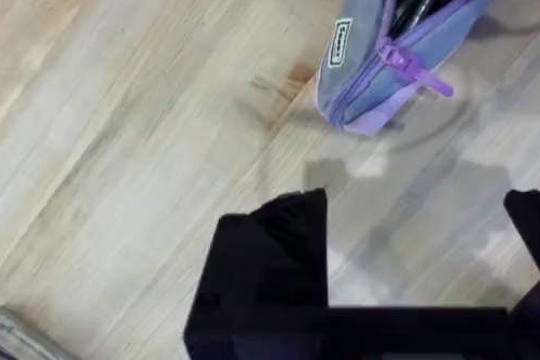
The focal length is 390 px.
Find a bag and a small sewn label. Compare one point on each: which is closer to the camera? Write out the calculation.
Bag: pixel (379, 61), depth ≈ 28.0 cm
Small sewn label: pixel (338, 43), depth ≈ 32.1 cm
Compare the depths: 28.0 < 32.1
Answer: bag
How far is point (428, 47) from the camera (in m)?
0.28
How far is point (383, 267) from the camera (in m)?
0.39
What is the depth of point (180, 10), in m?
0.39
